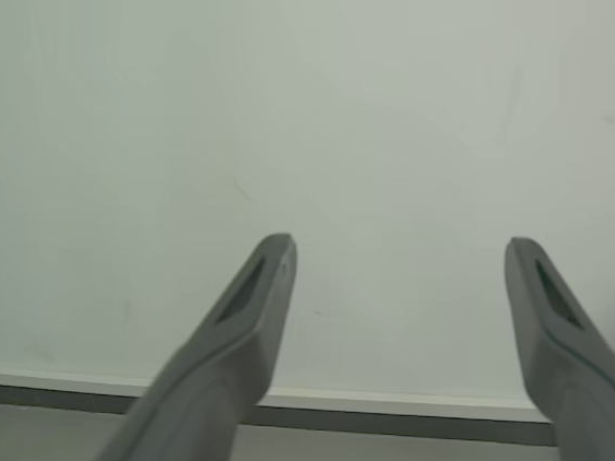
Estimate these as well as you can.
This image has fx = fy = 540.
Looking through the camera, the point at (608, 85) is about 48 centimetres away.
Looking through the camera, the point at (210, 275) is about 74 centimetres away.
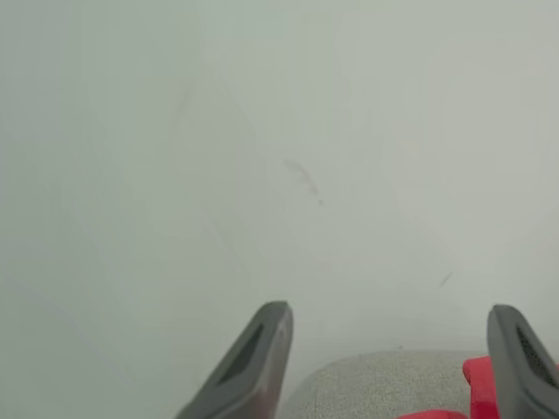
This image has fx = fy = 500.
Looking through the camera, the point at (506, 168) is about 46 centimetres away.
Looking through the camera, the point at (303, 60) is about 44 centimetres away.
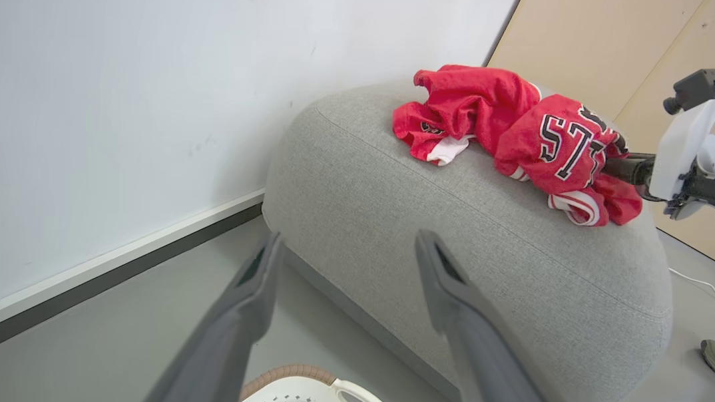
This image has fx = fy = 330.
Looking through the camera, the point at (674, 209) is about 31 centimetres away.
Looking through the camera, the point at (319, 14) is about 56 centimetres away.
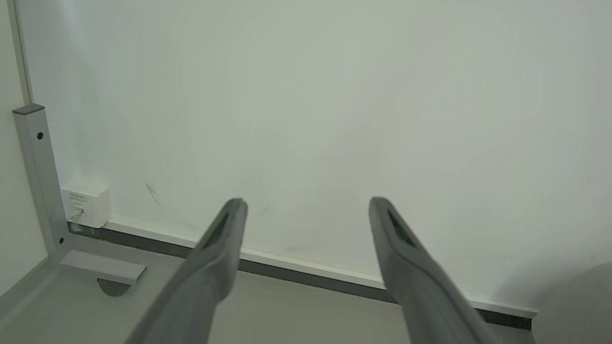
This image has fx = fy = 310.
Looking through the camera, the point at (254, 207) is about 69 centimetres away.
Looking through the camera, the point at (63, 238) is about 59 centimetres away.
